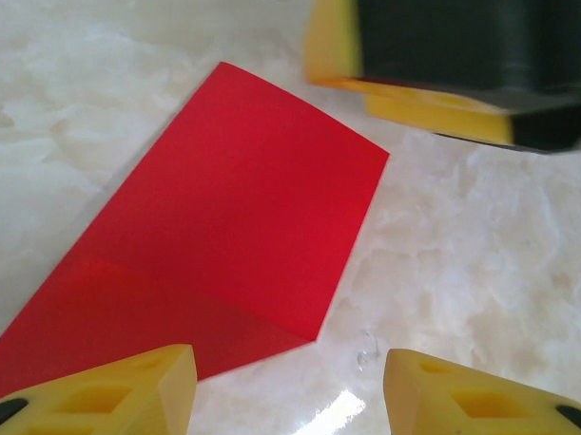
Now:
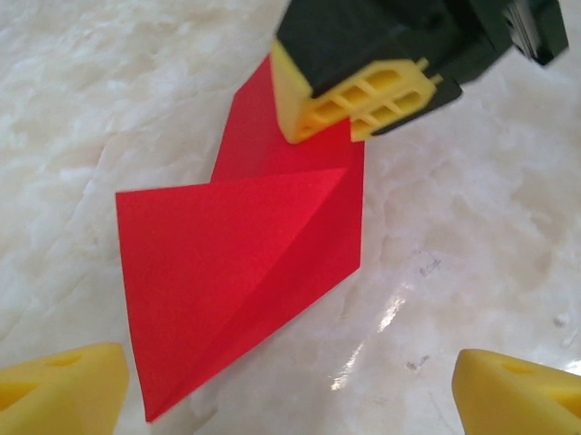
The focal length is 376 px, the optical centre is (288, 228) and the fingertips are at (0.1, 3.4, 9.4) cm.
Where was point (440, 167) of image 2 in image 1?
[429, 252]
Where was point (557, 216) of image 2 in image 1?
[490, 360]
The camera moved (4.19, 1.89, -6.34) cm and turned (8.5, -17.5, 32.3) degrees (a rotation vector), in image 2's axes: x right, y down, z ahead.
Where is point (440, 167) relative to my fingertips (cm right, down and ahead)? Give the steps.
Same point in image 1: (429, 252)
Lens distortion: small
Without the rotation = (429, 252) rotated by (-8.5, 17.5, -32.3) degrees = (582, 185)
Parallax in x = 582 − 440 = 142 px
Pixels from centre = 582 − 288 = 294 px
Depth = (focal length × move right − pixels from centre × move ahead) ÷ parallax = (376 × 4.19 − 294 × (-6.34)) ÷ 142 = (1575.44 − (-1863.96)) ÷ 142 = 3439.4 ÷ 142 = 24.2 cm
Right of the camera = (x − centre x) × depth ÷ focal length = (440 − 288) × 24.2 ÷ 376 = 9.8 cm
Down from the camera = (y − centre y) × depth ÷ focal length = (167 − 228) × 24.2 ÷ 376 = -3.9 cm
From the fingertips = (right, down, depth) − fingertips = (9.8, -3.9, 24.2) − (0.1, 3.4, 9.4) = (9.7, -7.3, 14.8) cm
If I closed now, would that point be between the fingertips? no
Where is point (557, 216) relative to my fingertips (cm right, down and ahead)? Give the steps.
Same point in image 1: (490, 360)
Lens distortion: small
Without the rotation = (490, 360) rotated by (-8.5, 17.5, -32.3) degrees = (764, 256)
Parallax in x = 764 − 557 = 207 px
Pixels from centre = 764 − 288 = 476 px
Depth = (focal length × move right − pixels from centre × move ahead) ÷ parallax = (376 × 4.19 − 476 × (-6.34)) ÷ 207 = (1575.44 − (-3017.84)) ÷ 207 = 4593.28 ÷ 207 = 22.2 cm
Right of the camera ≈ 16.1 cm
Down from the camera ≈ -0.7 cm
From the fingertips = (right, down, depth) − fingertips = (16.1, -0.7, 22.2) − (0.1, 3.4, 9.4) = (16.0, -4.1, 12.8) cm
If I closed now, would that point be between the fingertips? no
